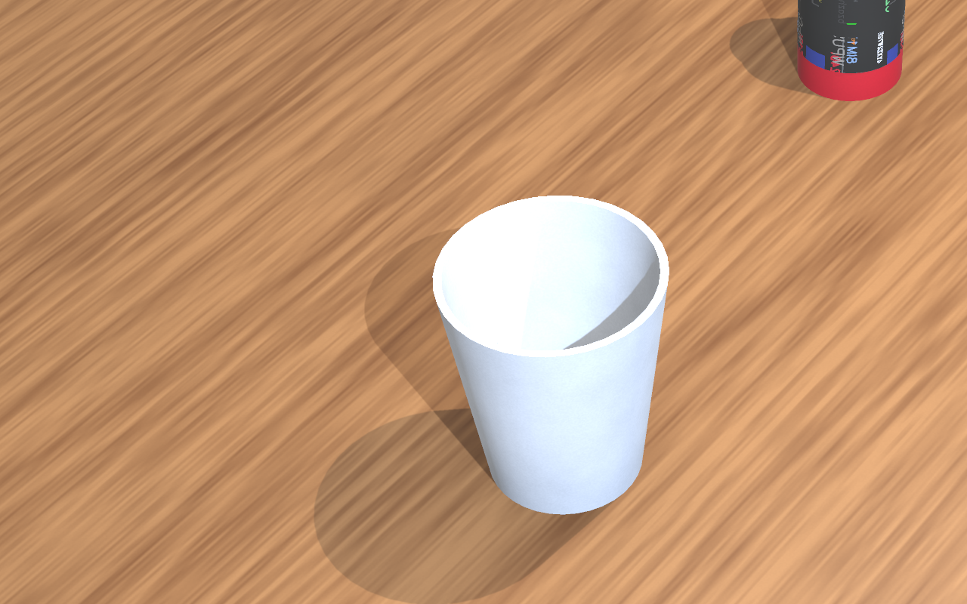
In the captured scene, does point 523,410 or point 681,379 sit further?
point 681,379

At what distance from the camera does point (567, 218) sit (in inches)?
33.72

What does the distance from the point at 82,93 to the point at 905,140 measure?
359 mm

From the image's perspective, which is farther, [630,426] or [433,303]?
[433,303]

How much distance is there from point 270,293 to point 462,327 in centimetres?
17.5

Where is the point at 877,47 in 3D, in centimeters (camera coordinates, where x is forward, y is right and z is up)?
(100.6, 16.4, 10.6)

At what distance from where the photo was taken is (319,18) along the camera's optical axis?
1.097m

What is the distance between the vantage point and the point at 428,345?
36.90 inches

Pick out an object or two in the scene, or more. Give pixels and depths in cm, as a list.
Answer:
- cup (556, 300): 87.8 cm

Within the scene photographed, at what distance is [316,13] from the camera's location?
109.9 centimetres

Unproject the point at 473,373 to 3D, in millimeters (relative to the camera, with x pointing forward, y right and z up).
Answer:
(824, -3, -24)

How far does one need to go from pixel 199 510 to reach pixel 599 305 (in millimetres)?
164

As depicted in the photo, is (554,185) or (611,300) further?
(554,185)

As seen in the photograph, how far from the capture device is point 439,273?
0.831m

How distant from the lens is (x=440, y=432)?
90.3cm

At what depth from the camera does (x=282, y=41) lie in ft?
3.563

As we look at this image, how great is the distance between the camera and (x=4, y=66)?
1.089 meters

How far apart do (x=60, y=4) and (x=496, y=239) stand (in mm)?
352
